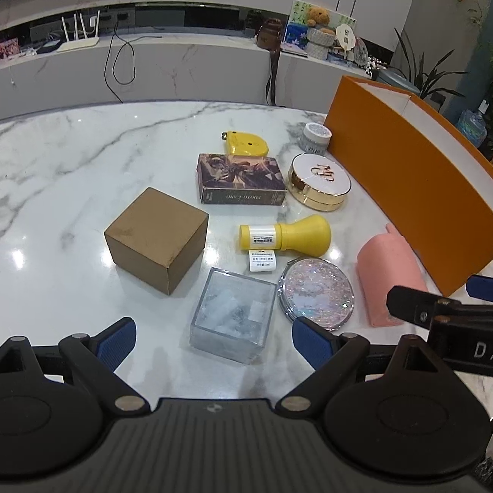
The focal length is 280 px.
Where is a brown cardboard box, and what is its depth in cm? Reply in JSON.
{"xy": [158, 235], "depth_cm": 20.3}
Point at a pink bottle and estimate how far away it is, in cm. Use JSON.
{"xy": [386, 262], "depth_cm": 21.3}
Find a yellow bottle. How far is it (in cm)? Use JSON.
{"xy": [308, 235], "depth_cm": 24.1}
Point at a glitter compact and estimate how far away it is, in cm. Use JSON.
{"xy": [314, 290], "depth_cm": 22.9}
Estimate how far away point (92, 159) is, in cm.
31.5
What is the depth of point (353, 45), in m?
1.115
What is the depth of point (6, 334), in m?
0.184
